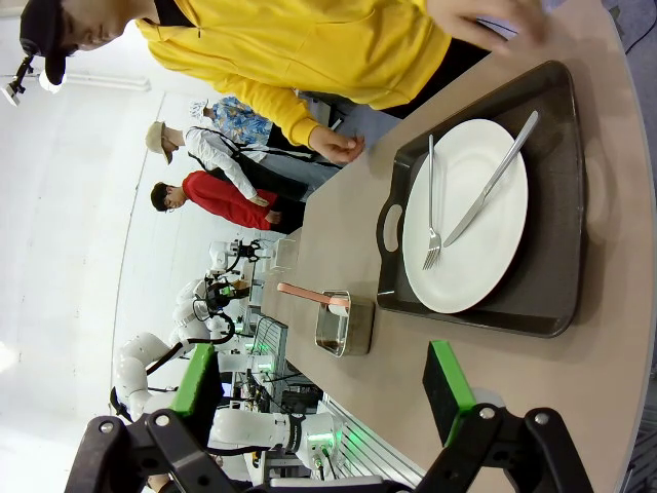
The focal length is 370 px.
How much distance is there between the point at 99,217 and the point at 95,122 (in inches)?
45.21

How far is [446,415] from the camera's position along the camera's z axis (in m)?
0.11

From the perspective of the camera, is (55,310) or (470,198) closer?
(470,198)

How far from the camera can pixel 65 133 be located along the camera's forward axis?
349.8cm

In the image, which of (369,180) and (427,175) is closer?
(427,175)

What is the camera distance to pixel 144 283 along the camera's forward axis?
3899mm

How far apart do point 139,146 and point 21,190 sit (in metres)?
1.64

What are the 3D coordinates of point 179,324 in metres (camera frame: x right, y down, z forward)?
(-0.570, 0.269, 1.315)

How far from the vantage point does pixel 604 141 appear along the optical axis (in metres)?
0.28

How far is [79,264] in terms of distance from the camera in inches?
142.92

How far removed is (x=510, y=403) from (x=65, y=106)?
501.7 centimetres

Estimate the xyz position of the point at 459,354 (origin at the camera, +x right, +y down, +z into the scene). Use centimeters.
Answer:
(16.5, 13.0, 44.6)

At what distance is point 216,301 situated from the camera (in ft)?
4.36

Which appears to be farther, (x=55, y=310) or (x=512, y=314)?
(x=55, y=310)

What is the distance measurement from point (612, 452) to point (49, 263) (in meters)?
4.81

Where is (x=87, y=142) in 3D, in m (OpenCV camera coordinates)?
(-2.853, -1.302, 3.612)

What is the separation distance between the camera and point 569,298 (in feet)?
0.99

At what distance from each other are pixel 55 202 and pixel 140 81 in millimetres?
1762

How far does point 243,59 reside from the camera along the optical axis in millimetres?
706

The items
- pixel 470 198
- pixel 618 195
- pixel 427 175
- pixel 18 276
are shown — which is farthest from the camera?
pixel 18 276

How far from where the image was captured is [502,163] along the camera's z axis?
382mm

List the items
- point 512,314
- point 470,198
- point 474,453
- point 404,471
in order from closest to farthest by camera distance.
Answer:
1. point 474,453
2. point 512,314
3. point 470,198
4. point 404,471

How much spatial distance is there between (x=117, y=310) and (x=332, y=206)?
3.76m
